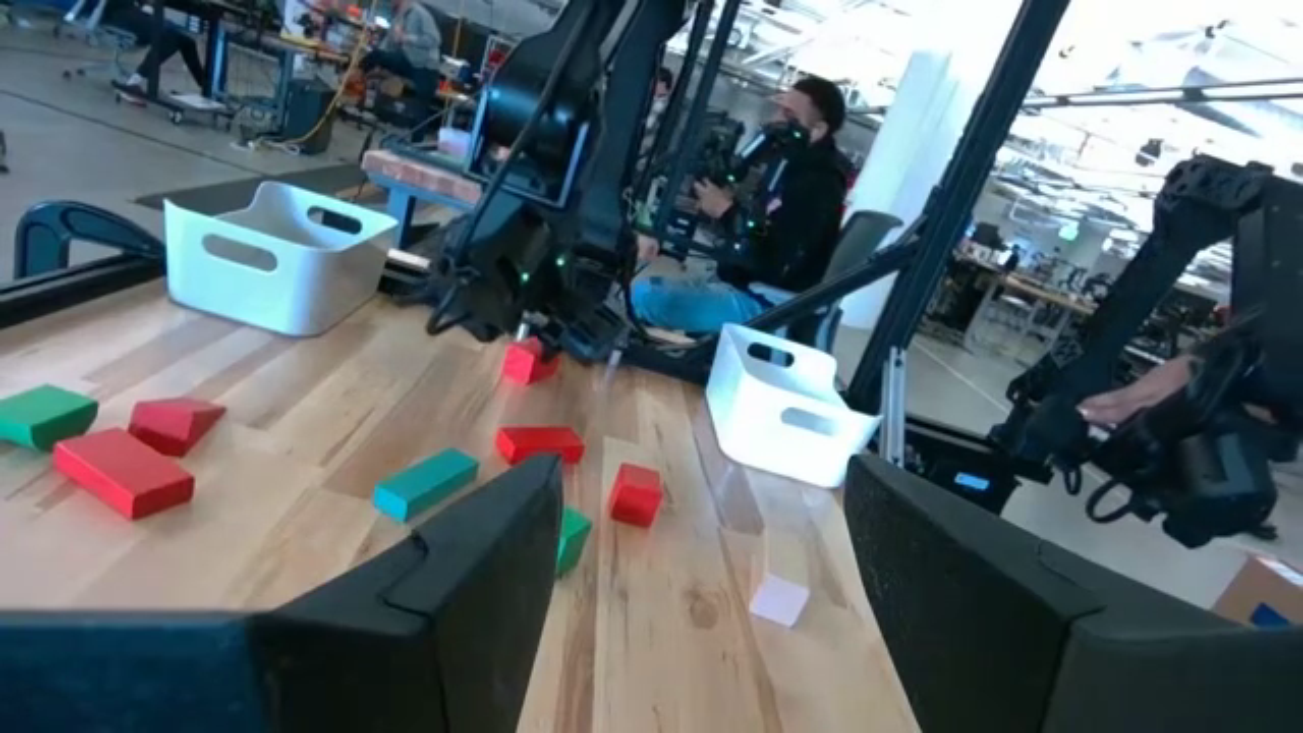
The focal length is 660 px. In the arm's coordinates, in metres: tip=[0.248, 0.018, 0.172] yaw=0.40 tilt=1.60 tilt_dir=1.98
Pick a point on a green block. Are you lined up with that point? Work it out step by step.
Green block: pixel (47, 414)
Going straight down, the gripper lands: below the picture
Gap right in the picture ≈ -0.289 m
Gap up in the picture ≈ 0.216 m
Picture right, in the arm's axes = (cos(yaw), sin(yaw)) = (cos(0.40), sin(0.40)) = (0.921, 0.389)
Picture up, in the arm's axes = (-sin(yaw), cos(yaw)) = (-0.389, 0.921)
Move = gap right · picture right + gap up · picture up = -0.289 · (0.921, 0.389) + 0.216 · (-0.389, 0.921) = (-0.350, 0.087) m
Target = tip + move = (0.248, 0.018) + (-0.350, 0.087) = (-0.102, 0.105) m
Length of the move = √((-0.350)² + 0.087²) = 0.361 m
Lined up (within 0.02 m)? 0.361 ≥ 0.02, so no
